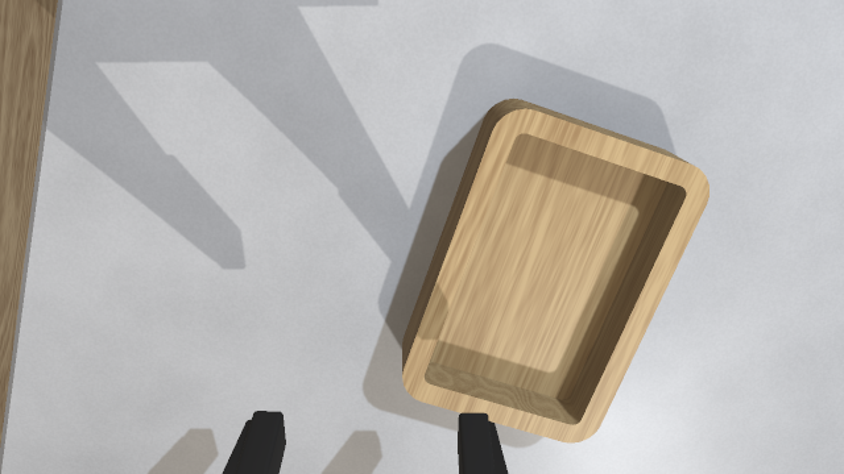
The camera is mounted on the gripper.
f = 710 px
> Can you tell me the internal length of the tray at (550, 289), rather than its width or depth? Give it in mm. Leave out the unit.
68
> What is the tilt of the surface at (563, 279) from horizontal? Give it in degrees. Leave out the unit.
0
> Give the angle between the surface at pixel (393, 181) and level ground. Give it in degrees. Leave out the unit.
0
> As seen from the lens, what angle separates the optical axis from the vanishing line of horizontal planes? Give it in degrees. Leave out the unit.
72
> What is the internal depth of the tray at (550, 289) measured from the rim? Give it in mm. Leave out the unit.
13
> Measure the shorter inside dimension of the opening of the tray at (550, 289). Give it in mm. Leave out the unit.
43
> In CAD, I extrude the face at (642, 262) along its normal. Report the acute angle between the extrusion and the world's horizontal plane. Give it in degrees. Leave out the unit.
0
